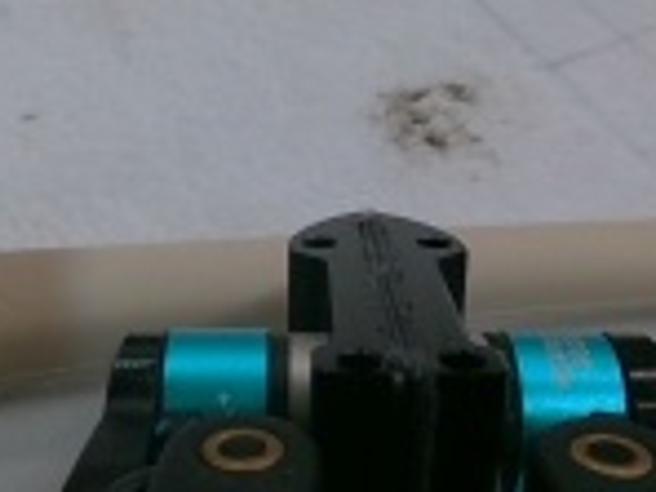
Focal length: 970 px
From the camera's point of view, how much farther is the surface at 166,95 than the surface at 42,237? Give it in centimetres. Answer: 2.2 cm
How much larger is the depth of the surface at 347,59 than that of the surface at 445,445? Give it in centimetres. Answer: 10.2 cm
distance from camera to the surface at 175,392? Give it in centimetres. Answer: 7.4 cm
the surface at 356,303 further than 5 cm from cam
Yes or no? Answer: yes
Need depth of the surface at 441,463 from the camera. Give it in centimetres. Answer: 7.2 cm
